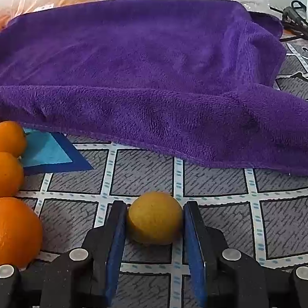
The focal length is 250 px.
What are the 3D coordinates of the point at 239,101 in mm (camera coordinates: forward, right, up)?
(124, 46, 28)

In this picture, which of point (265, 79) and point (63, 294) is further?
point (265, 79)

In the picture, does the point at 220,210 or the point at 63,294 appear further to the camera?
the point at 220,210

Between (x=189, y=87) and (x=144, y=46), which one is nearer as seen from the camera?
(x=189, y=87)

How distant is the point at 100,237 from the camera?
89mm

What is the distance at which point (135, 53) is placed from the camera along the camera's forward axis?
0.231m

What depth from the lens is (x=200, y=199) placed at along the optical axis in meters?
0.131

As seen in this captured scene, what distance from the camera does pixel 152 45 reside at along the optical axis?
0.782ft

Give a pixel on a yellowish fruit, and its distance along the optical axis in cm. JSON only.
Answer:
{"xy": [155, 218], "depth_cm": 10.5}

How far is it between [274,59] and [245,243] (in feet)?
0.482

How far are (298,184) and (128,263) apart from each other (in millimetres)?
105

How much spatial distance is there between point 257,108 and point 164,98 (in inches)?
2.03

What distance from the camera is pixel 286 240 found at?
0.353ft

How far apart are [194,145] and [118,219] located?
0.065m

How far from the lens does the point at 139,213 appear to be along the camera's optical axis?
0.352 feet

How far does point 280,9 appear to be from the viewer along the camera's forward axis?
0.348m

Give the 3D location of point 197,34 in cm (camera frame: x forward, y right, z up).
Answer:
(24.9, 4.9, 13.4)

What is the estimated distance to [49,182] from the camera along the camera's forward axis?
0.149 m
